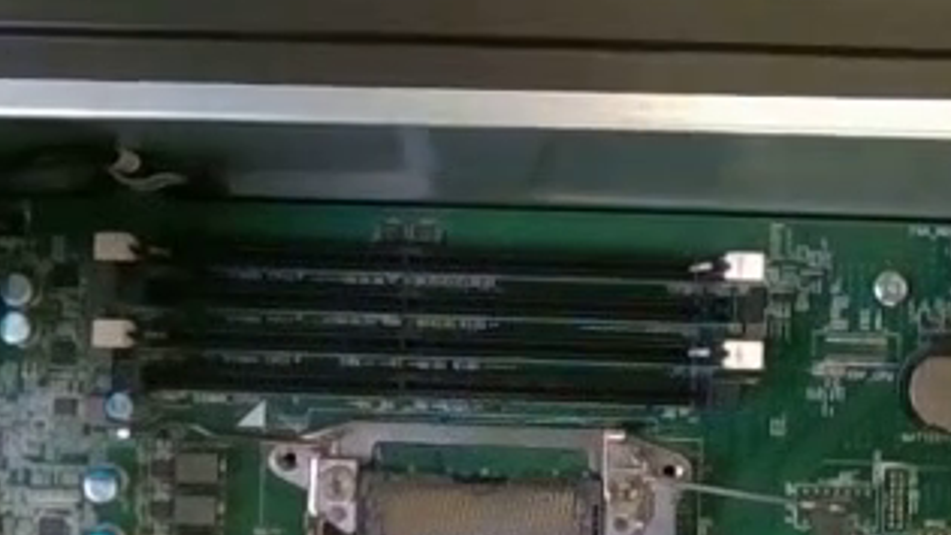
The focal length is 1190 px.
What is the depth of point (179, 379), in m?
0.293
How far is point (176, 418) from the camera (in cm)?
29.5
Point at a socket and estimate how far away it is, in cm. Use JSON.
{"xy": [475, 503], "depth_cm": 28.8}
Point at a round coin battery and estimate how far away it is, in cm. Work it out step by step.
Position in the image: (946, 394)
Edges: (949, 349), (949, 433)
Size in the image = 433 - 349 = 84 px
Real size ~ 2.0 cm
Depth = focal length * real size / size in the image = 1190 * 2.0 / 84 = 28.3 cm
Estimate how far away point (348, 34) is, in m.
0.143
